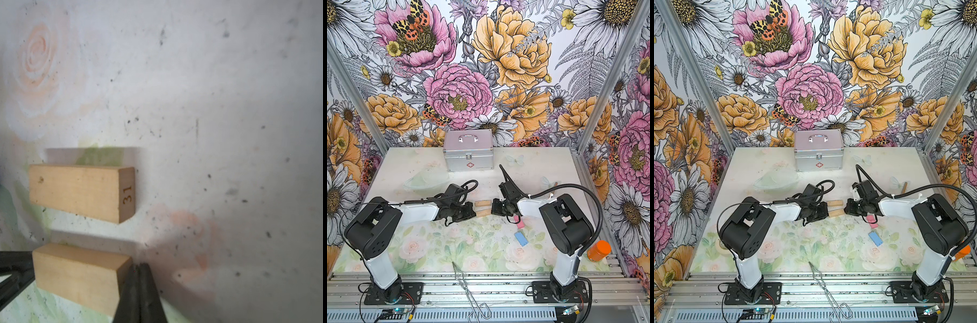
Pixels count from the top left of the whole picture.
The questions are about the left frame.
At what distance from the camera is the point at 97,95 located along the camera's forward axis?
4.01 inches

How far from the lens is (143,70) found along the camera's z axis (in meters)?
0.090

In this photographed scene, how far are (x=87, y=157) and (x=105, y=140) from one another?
1.7cm

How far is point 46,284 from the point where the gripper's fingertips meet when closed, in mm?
67

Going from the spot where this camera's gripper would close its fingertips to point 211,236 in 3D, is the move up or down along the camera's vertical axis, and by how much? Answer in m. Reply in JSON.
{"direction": "up", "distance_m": 0.025}

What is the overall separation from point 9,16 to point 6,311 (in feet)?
0.849

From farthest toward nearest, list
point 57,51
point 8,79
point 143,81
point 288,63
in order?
point 8,79
point 57,51
point 143,81
point 288,63

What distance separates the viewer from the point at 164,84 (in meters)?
0.086

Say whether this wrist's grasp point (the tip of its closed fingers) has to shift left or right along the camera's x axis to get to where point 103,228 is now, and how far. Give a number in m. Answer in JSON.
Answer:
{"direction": "left", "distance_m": 0.022}

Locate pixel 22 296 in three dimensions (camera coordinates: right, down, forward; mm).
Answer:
(-130, 118, 148)

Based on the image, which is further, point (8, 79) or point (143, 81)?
point (8, 79)

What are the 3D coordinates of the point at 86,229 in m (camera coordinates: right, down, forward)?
(-0.049, 0.041, 0.110)

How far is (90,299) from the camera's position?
9.1cm

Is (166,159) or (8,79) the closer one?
(166,159)

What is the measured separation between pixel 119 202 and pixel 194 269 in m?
0.045

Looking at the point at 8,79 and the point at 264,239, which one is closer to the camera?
the point at 264,239

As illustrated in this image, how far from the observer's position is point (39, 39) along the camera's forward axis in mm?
120

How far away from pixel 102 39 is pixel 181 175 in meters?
0.081

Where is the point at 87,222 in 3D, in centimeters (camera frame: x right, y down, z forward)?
(-4.7, 3.7, 10.9)

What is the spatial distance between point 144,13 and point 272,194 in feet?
0.302

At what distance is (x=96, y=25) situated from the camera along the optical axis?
0.329 feet

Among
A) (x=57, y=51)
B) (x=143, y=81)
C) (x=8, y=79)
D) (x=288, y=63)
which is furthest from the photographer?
(x=8, y=79)

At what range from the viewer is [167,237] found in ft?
0.290

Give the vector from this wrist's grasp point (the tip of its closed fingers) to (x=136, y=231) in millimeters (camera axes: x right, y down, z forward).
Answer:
(-1, -20, 5)

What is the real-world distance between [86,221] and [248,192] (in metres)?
0.093

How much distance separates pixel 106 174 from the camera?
84 millimetres

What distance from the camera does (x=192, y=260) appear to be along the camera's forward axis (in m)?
0.084
